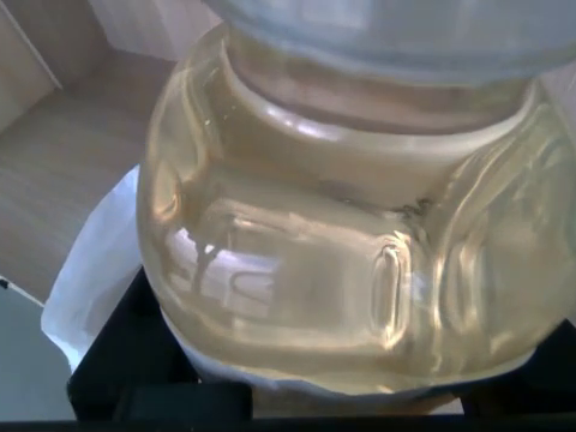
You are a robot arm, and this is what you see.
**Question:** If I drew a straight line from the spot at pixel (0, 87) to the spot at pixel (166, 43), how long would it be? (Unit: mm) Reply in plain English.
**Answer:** Close to 298 mm.

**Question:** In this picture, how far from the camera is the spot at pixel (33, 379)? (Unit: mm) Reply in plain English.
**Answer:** That's 1192 mm.

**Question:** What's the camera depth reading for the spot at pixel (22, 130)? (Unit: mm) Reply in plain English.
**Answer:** I'd estimate 710 mm.

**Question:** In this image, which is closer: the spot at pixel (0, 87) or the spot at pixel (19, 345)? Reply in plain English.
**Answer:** Going with the spot at pixel (0, 87).

